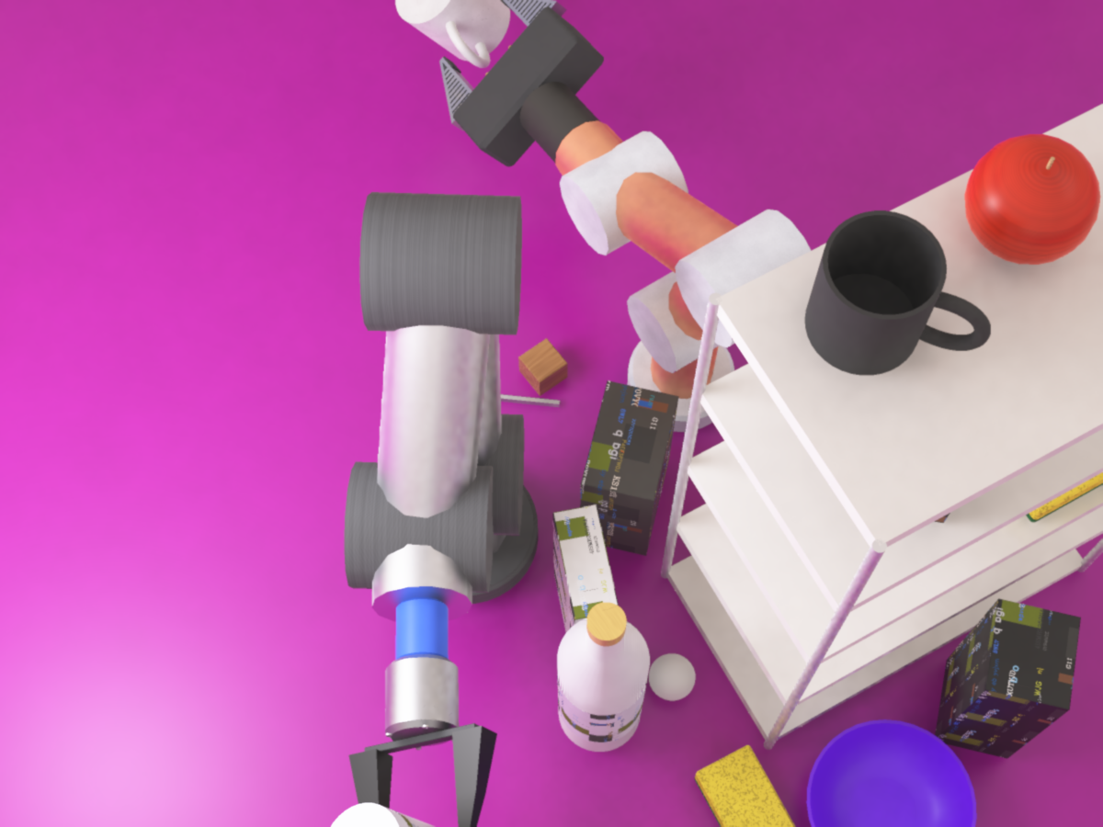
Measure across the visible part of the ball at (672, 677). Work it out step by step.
Physical span ≈ 4.1 cm
Endpoints: (672, 653), (672, 699)
Span in the image = 699 - 653 = 46 px
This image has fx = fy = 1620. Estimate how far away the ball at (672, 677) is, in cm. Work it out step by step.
Depth = focal length · physical span / span in the image = 1620 · 4.1 / 46 = 144.4 cm
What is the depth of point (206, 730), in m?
1.492
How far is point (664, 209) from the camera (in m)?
1.363
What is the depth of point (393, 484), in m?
1.288
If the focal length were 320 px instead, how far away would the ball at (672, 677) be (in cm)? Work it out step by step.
Depth = focal length · physical span / span in the image = 320 · 4.1 / 46 = 28.5 cm
